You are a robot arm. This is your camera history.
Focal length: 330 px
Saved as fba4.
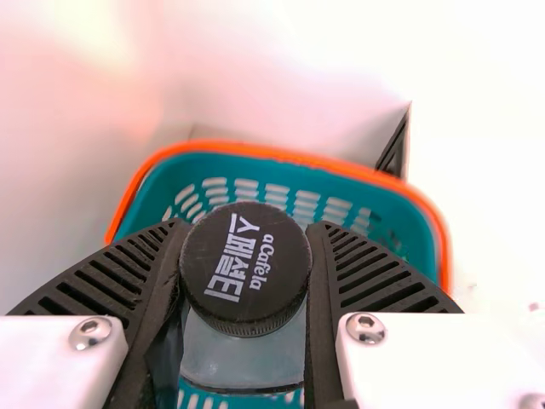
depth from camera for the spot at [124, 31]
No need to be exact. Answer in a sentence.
From the lens, the spot at [124, 31] is about 343 mm away.
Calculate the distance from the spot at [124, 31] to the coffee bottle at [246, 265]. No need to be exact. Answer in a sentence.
The coffee bottle at [246, 265] lies at a distance from the spot at [124, 31] of about 348 mm.
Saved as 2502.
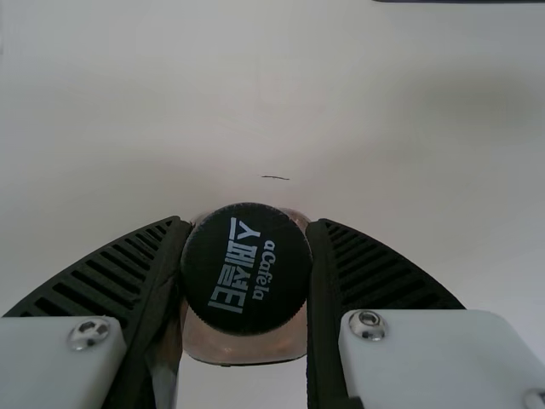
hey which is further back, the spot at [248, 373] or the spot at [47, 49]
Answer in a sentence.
Between the spot at [248, 373] and the spot at [47, 49], the more distant from the lens is the spot at [47, 49].
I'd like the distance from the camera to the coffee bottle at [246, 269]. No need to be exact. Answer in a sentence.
Relative to the camera, the coffee bottle at [246, 269] sits at a depth of 97 mm.
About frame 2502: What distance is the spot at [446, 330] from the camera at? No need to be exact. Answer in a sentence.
The spot at [446, 330] appears at a camera distance of 67 mm.
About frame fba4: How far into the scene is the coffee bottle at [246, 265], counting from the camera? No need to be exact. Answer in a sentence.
The depth at the coffee bottle at [246, 265] is 95 mm.
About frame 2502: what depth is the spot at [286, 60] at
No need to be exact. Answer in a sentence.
The spot at [286, 60] lies at roughly 314 mm from the camera.
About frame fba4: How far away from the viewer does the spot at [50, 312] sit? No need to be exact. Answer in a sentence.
The estimated depth of the spot at [50, 312] from the camera is 75 mm.
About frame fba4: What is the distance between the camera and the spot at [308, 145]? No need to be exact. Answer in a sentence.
From where the picture was taken, the spot at [308, 145] is about 528 mm away.
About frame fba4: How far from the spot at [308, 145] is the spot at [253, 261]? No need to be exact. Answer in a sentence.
distance from the spot at [253, 261] to the spot at [308, 145] is roughly 449 mm
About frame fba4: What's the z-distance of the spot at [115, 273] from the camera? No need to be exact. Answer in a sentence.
From where the picture was taken, the spot at [115, 273] is about 88 mm away.
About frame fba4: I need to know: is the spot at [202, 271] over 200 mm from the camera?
No.
